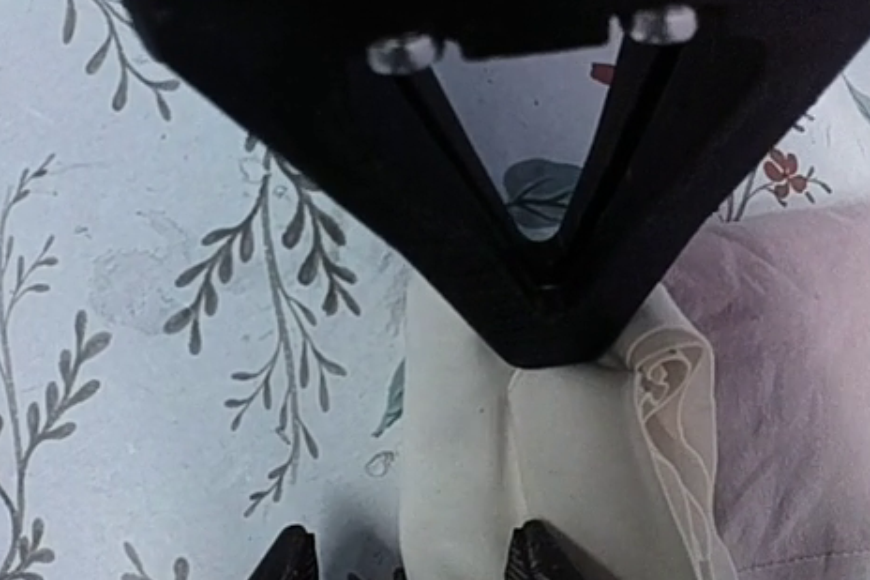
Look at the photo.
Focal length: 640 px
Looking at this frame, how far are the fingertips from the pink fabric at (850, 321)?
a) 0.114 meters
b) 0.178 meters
a
